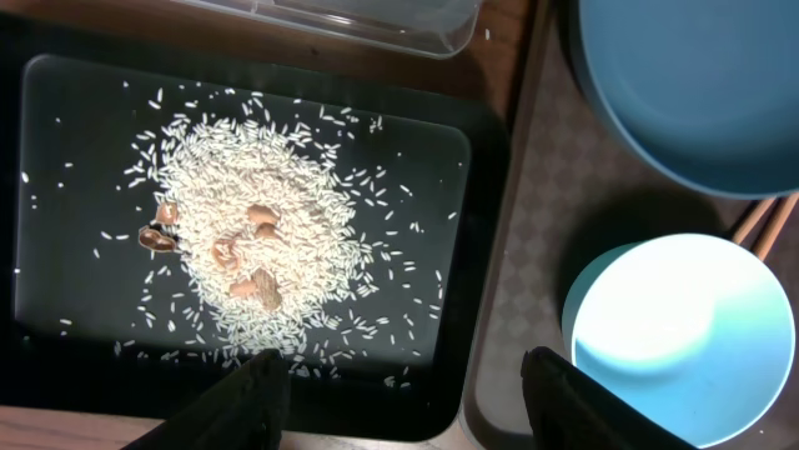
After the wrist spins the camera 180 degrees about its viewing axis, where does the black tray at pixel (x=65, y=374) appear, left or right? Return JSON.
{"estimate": "right"}
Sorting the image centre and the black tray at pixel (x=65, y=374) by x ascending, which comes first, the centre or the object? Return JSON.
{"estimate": "the object"}
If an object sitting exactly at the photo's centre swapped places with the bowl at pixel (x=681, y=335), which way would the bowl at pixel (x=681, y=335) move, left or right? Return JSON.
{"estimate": "left"}
